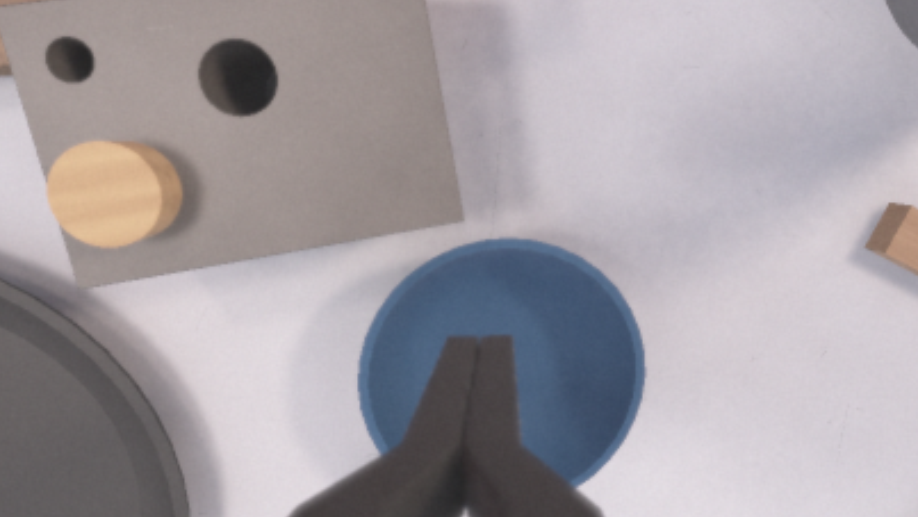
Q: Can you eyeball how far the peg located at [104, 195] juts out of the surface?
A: approx. 1.0 centimetres
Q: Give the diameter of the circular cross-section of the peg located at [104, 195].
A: approx. 2.2 centimetres
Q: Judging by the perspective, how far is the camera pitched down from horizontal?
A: approx. 78 deg
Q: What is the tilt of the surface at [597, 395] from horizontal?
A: approx. 55 deg
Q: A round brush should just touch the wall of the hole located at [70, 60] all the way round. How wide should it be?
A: approx. 1.0 centimetres
